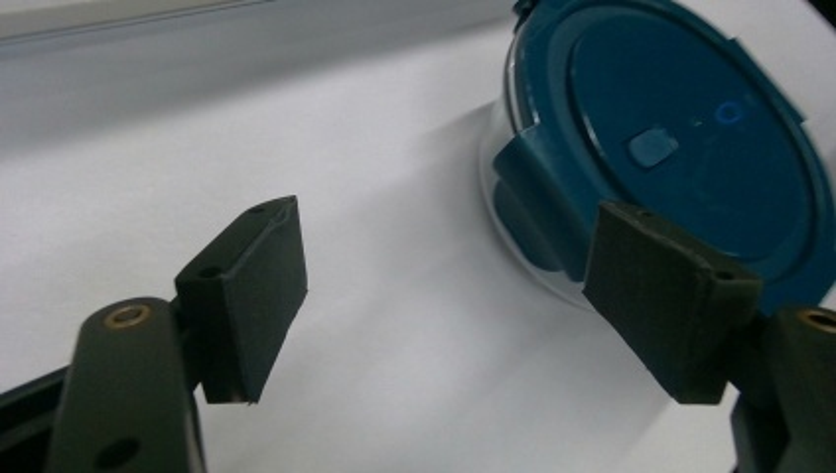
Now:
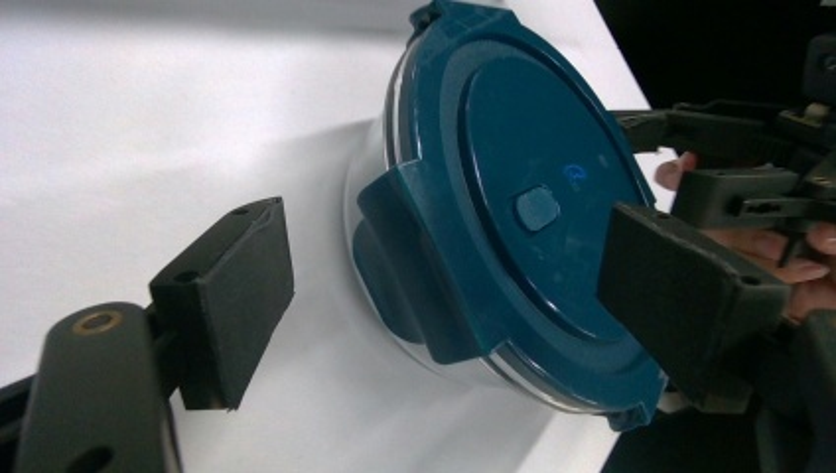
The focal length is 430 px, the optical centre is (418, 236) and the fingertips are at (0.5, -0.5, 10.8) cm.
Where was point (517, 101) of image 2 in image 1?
[625, 56]
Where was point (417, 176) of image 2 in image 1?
[536, 137]
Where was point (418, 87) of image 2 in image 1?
[528, 66]
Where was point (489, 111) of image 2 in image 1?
[598, 72]
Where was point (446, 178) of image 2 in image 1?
[561, 135]
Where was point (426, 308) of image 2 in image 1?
[561, 242]
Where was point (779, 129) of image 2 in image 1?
out of view
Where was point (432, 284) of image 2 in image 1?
[562, 221]
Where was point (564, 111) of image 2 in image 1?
[677, 53]
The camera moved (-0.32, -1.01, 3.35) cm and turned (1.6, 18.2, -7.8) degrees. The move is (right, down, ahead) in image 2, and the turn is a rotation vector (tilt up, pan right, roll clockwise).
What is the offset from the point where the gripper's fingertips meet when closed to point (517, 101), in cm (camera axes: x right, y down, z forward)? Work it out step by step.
In image 1: (625, 56)
Lens distortion: small
With the camera's turn undone = (625, 56) rotated by (-1.6, -18.2, 7.8) degrees = (492, 104)
Parallax in x = 492 − 517 = -25 px
Pixels from centre = 492 − 418 = 74 px
Depth = (focal length × move right − pixels from centre × move ahead) / parallax = (430 × (-0.32) − 74 × 3.35) / (-25) = (-137.6 − 247.9) / (-25) = -385.5 / (-25) = 15.4 cm
Right of the camera = (x − centre x) × depth / focal length = (517 − 418) × 15.4 / 430 = 3.5 cm
Down from the camera = (y − centre y) × depth / focal length = (101 − 236) × 15.4 / 430 = -4.8 cm
From the fingertips = (right, down, depth) − fingertips = (3.5, -4.8, 15.4) − (0.5, -0.5, 10.8) = (3.0, -4.3, 4.6) cm
Between the fingers? no
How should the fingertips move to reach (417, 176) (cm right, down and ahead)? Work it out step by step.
In image 1: (536, 137)
Lens distortion: small
With the camera's turn undone = (536, 137) rotated by (-1.6, -18.2, 7.8) degrees = (408, 160)
Parallax in y = 160 − 176 = -16 px
Pixels from centre = 160 − 236 = -76 px
Depth = (focal length × move down − pixels from centre × move ahead) / parallax = (430 × (-1.01) − (-76) × 3.35) / (-16) = (-434.3 − (-254.6)) / (-16) = -179.7 / (-16) = 11.2 cm
Right of the camera = (x − centre x) × depth / focal length = (417 − 418) × 11.2 / 430 = 0.0 cm
Down from the camera = (y − centre y) × depth / focal length = (176 − 236) × 11.2 / 430 = -1.6 cm
From the fingertips = (right, down, depth) − fingertips = (0.0, -1.6, 11.2) − (0.5, -0.5, 10.8) = (-0.5, -1.1, 0.4) cm
Between the fingers? maybe
